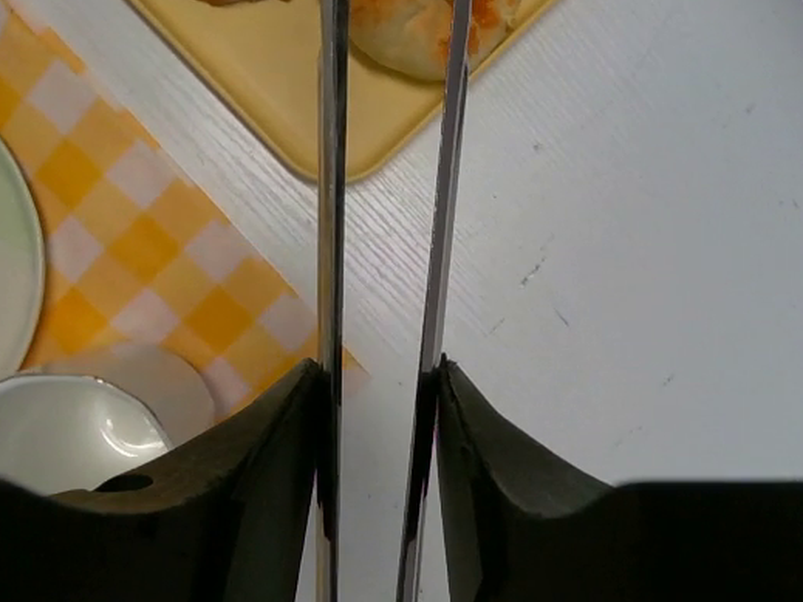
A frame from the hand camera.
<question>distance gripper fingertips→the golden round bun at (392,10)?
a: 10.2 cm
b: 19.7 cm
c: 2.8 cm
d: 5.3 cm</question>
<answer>b: 19.7 cm</answer>
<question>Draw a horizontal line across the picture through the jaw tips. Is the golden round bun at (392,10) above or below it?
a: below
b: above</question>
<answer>b: above</answer>
